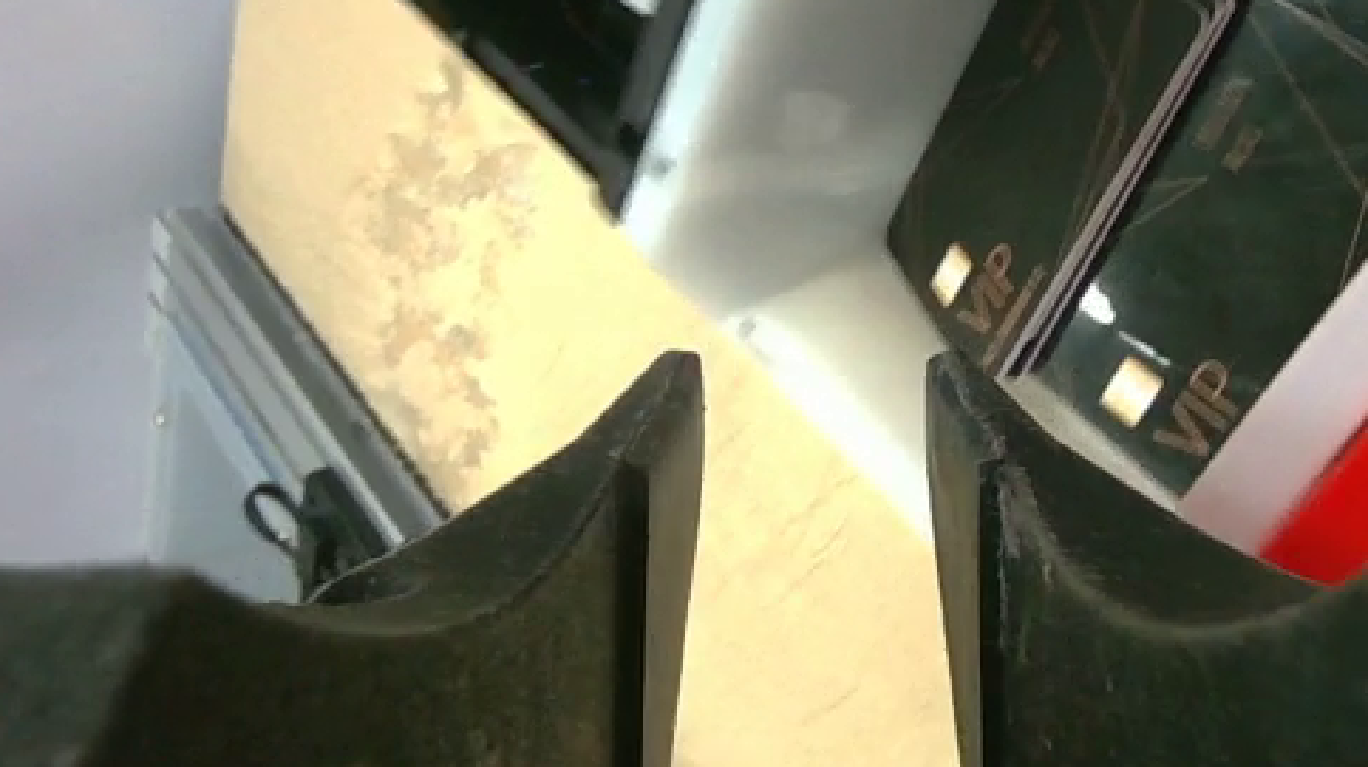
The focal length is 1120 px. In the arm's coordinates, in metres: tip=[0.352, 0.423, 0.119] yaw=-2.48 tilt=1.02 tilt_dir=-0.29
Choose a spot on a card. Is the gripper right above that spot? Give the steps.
Card: at (1307, 140)
Spot straight below the gripper: (1117, 296)
Error right in the image ~ 0.033 m
Error up in the image ~ 0.030 m
Image right, in the arm's axes = (cos(yaw), sin(yaw)) = (cos(-2.48), sin(-2.48)) = (-0.789, -0.614)
Image up, in the arm's axes = (-sin(yaw), cos(yaw)) = (0.614, -0.789)
Move = error right * image right + error up * image up = 0.033 * (-0.789, -0.614) + 0.030 * (0.614, -0.789) = (-0.008, -0.044) m
Target = tip + move = (0.352, 0.423) + (-0.008, -0.044) = (0.344, 0.379) m
Distance to move = sqrt((-0.008)**2 + (-0.044)**2) = 0.045 m
Lined up (within 0.02 m)? 0.045 >= 0.02, so no
